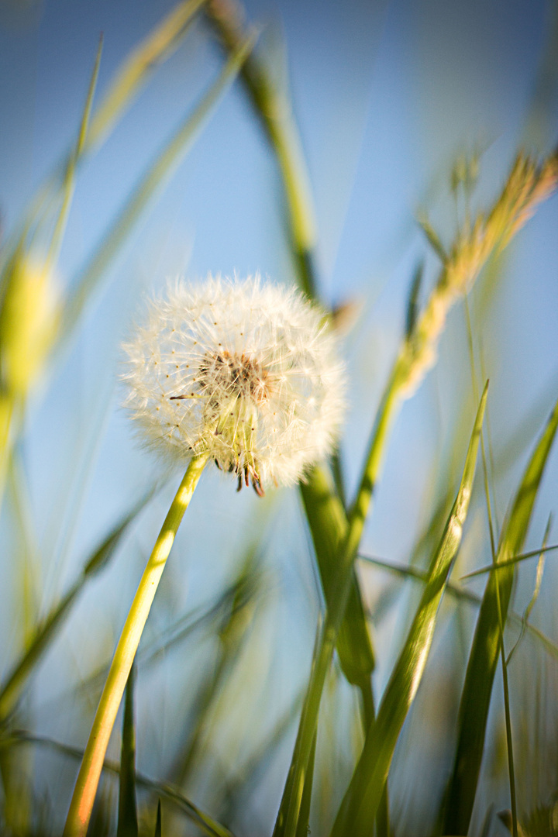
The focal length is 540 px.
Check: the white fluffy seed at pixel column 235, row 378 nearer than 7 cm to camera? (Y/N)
N

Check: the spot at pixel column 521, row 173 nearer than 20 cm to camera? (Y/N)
Y

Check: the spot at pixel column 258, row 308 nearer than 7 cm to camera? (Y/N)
N

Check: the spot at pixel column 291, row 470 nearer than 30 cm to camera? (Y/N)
Y

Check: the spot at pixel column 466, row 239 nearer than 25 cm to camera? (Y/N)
Y

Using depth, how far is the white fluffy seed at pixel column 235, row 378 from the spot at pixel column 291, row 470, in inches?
0.9 in

